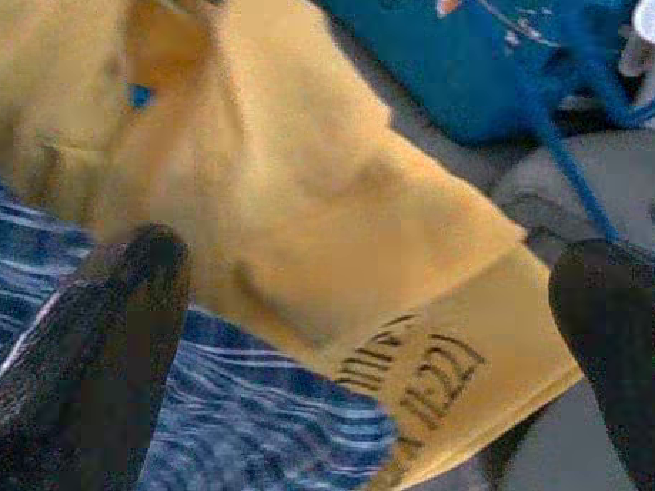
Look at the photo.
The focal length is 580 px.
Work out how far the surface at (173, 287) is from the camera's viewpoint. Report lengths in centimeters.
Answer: 9.3
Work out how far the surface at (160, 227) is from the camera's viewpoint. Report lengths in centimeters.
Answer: 9.3
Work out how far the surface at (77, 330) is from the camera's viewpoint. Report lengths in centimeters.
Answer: 6.7
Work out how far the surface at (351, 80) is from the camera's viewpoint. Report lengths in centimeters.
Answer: 18.1
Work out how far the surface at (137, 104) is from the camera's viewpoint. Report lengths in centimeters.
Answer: 19.3
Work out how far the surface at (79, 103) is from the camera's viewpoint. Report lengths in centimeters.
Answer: 18.7
